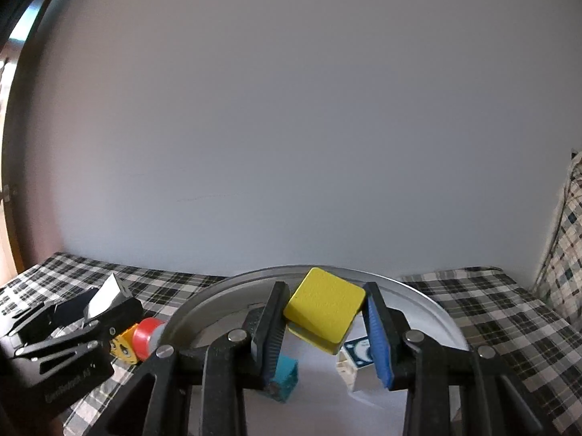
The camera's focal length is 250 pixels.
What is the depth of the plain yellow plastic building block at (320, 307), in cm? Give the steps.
Actual size ≈ 2.7 cm
Edges: (293, 294), (351, 323)
Size in pixels = √((351 − 293)² + (323 − 294)²) = 65 px
Distance from the camera = focal length × actual size ÷ size in pixels = 250 × 2.7 ÷ 65 = 10.4 cm
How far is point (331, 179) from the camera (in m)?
0.37
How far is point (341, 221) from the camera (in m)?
0.39
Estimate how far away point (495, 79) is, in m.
0.32
